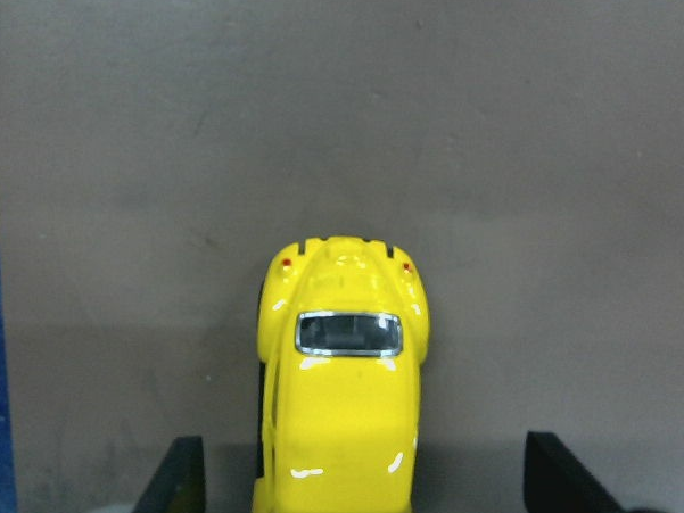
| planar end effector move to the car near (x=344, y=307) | left 0.01 meters, up 0.05 meters |
